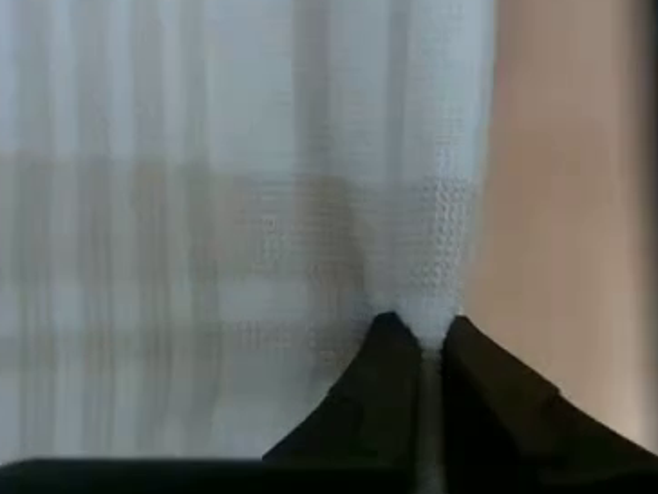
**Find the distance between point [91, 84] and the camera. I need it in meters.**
Estimated at 0.127m.

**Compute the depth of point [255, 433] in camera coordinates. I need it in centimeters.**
Close to 12.9cm.

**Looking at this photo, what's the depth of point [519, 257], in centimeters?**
Somewhere near 15.1cm.

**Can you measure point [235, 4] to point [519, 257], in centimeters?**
Around 9.3cm.

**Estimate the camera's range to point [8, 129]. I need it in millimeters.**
It's roughly 124mm from the lens.

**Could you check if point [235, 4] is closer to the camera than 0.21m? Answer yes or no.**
Yes.

